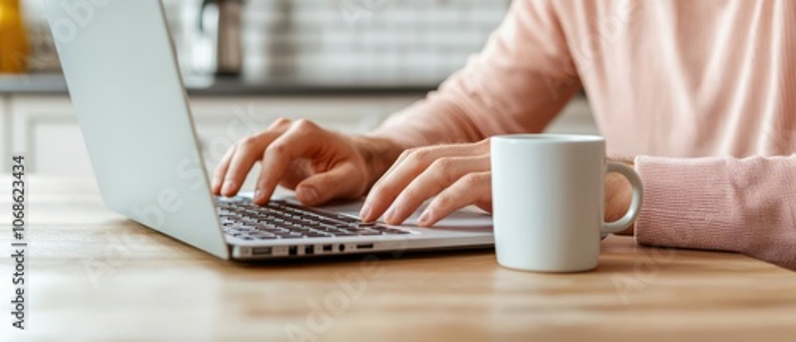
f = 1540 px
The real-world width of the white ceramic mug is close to 9.3cm.
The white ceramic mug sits 105.3cm from the camera.
